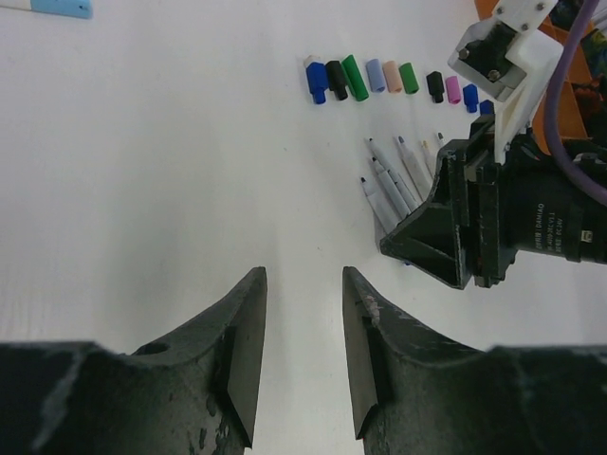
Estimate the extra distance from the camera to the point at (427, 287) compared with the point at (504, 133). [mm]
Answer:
I'd say 140 millimeters.
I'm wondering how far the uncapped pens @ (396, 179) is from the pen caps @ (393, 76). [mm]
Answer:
About 112 millimeters, straight-line.
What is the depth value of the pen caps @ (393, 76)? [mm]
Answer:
About 367 millimeters.
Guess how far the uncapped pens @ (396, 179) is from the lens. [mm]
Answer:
Looks like 334 millimeters.
